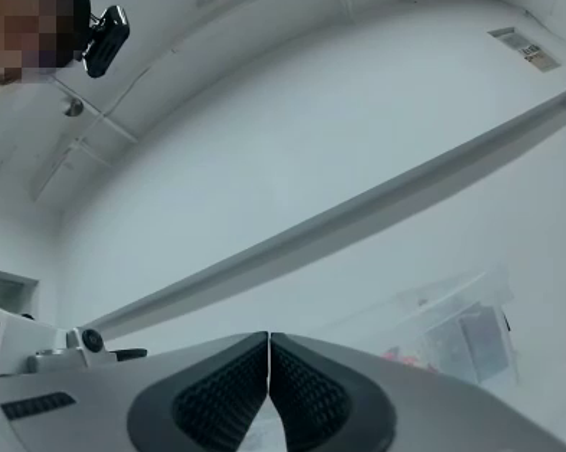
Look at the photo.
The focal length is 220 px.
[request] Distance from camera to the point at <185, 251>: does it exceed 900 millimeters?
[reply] Yes.
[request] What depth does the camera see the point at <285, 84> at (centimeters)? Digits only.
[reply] 137.7
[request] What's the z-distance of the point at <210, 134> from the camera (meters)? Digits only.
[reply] 1.446
